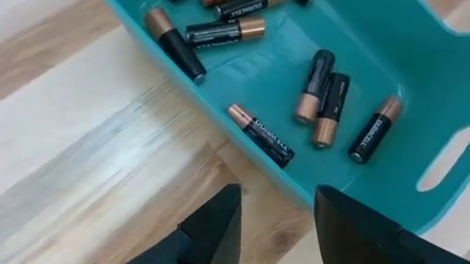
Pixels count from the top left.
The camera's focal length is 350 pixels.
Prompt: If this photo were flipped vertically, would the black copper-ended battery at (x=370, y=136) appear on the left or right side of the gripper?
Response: Right.

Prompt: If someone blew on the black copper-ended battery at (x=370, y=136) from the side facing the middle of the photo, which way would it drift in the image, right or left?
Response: Right.

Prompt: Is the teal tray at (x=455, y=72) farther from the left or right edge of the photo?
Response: Left.

